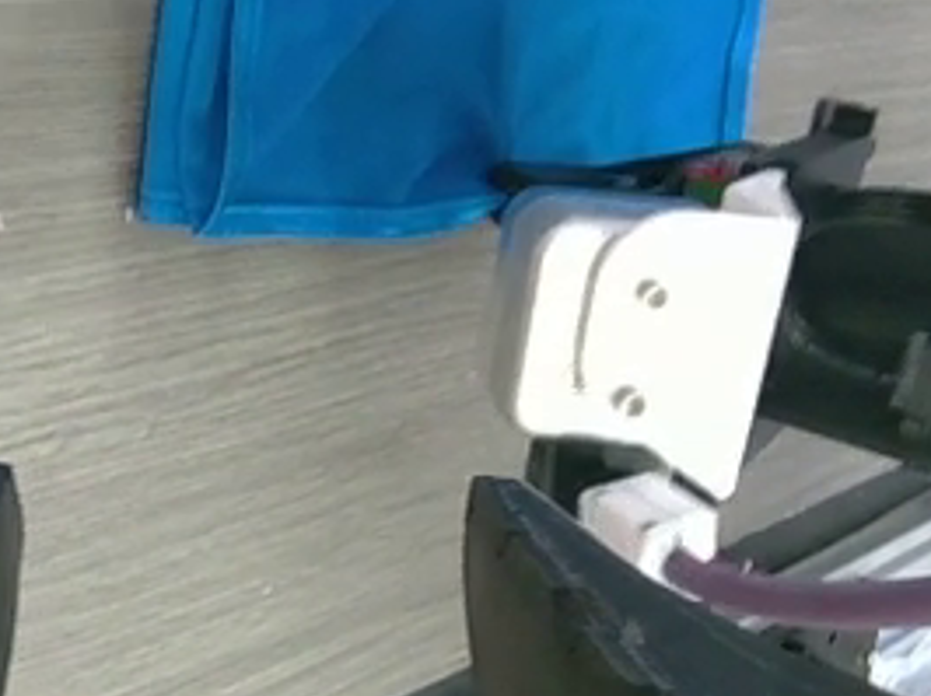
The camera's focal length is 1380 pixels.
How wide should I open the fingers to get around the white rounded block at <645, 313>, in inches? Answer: 1.9 inches.
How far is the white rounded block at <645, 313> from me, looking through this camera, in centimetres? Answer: 23.6 centimetres.
